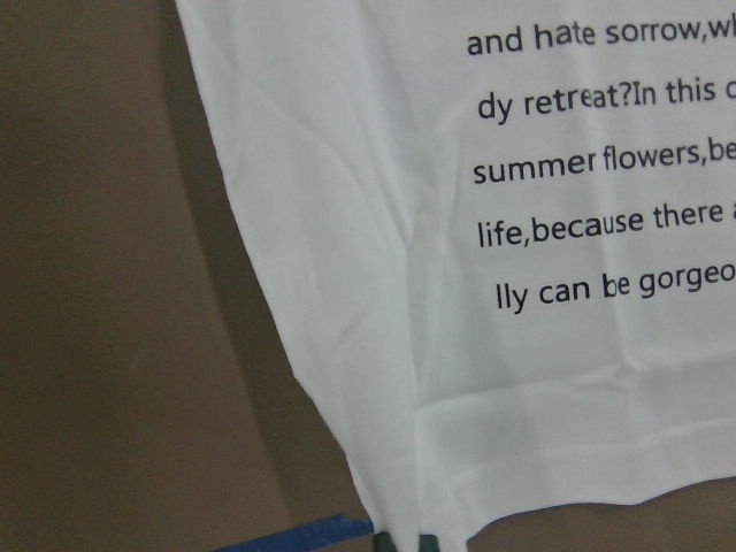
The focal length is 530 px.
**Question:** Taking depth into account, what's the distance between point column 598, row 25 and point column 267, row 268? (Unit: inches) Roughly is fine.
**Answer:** 6

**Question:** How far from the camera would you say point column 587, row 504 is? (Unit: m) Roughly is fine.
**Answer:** 0.20

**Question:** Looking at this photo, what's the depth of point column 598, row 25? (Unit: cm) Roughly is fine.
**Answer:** 19

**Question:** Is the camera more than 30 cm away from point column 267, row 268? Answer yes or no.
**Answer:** No.

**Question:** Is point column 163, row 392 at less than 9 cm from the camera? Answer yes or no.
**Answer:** No.

